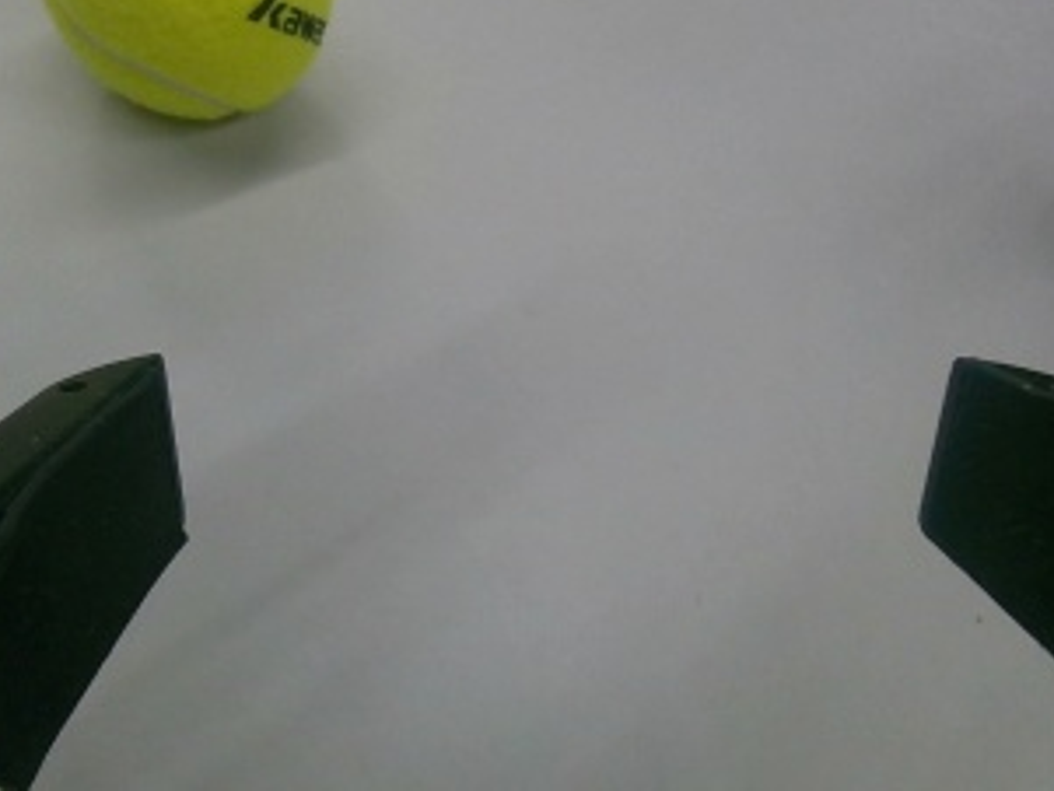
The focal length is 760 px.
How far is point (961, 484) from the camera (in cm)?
8.6
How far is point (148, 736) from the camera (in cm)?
13.6
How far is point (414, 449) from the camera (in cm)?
17.4
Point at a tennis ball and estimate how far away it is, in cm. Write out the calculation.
Pixel: (187, 26)
Endpoints: (64, 35), (323, 35)
Size in pixels = 323 - 64 = 259 px
Actual size ≈ 5.6 cm
Depth = focal length × actual size / size in pixels = 760 × 5.6 / 259 = 16.4 cm
